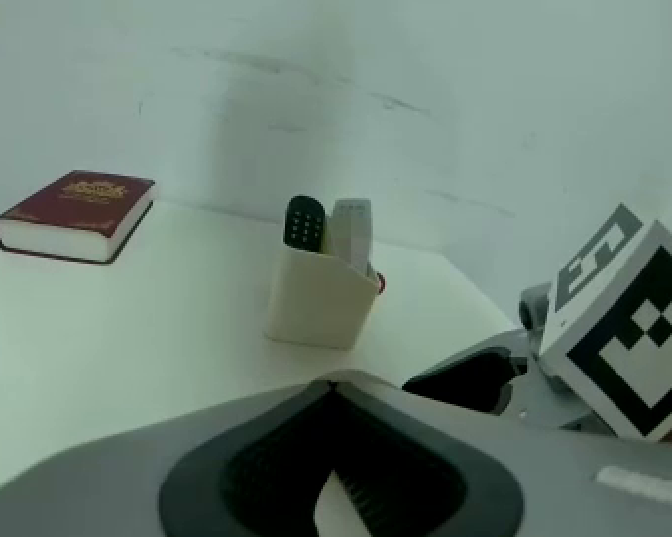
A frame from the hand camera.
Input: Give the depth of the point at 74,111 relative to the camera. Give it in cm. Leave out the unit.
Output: 38.6
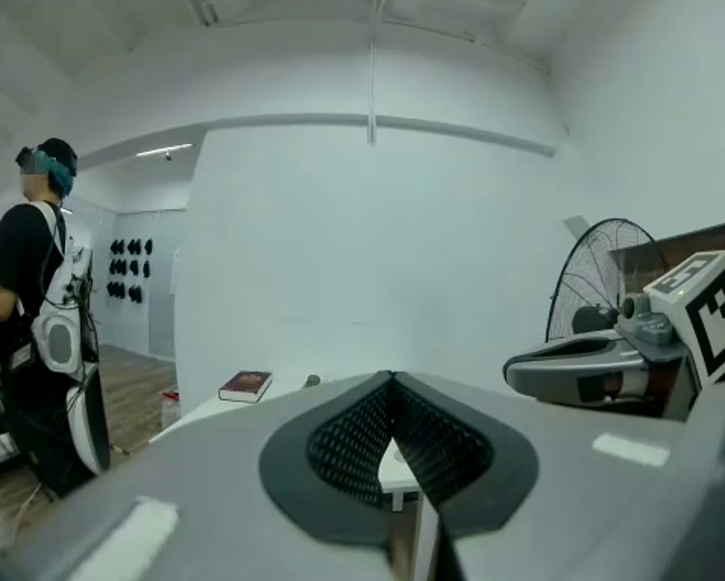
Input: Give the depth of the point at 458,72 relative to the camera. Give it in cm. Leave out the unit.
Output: 101.9
